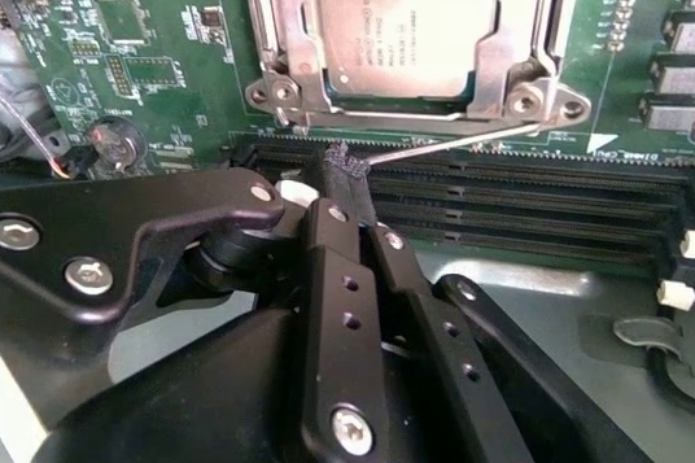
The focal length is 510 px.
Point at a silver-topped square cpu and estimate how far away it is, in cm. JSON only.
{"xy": [400, 11], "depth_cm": 13.0}
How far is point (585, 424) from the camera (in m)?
0.09
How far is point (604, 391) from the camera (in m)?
0.15
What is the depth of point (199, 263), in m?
0.11
